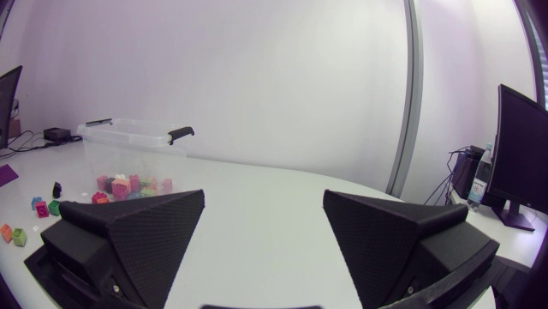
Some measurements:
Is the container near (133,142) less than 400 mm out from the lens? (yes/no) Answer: Yes.
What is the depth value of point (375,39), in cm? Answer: 72.2 cm, roughly.
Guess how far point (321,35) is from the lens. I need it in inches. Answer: Estimated at 28.3 in.
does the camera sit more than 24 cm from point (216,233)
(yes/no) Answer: Yes.
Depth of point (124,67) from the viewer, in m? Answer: About 0.705 m.
